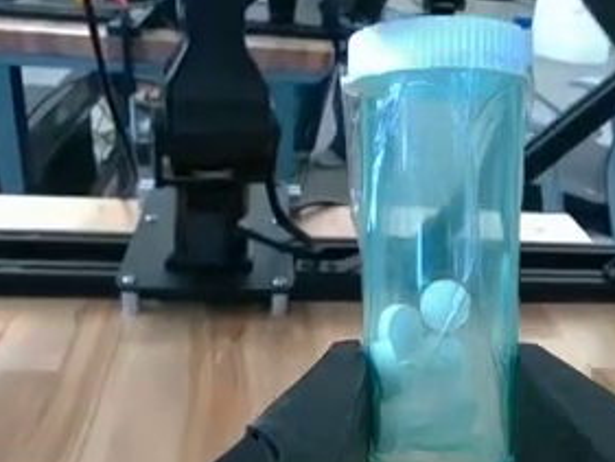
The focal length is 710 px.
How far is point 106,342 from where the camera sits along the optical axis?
1.619 ft

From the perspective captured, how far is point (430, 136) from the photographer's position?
95 millimetres

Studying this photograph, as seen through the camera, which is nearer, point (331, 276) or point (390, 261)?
point (390, 261)

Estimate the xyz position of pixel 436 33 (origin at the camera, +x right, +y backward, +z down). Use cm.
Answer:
(1.7, -9.4, -2.6)

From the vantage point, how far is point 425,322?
9.6cm

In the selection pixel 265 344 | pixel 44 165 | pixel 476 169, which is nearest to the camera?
pixel 476 169

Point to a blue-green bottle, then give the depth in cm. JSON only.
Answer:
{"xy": [438, 250], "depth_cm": 9.6}

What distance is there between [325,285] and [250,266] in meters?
0.059

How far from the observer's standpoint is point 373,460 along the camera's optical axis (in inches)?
3.90

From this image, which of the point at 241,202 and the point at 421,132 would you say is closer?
the point at 421,132

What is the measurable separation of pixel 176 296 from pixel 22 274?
11.1 centimetres

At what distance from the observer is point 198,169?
51.0 centimetres

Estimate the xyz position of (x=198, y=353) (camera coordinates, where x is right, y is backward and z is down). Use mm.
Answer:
(-72, -486, 83)

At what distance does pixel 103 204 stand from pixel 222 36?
0.913ft

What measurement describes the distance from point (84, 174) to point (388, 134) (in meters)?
2.377

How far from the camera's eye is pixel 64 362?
0.471 m

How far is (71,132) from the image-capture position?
218.5 centimetres

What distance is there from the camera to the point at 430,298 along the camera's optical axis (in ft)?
0.316
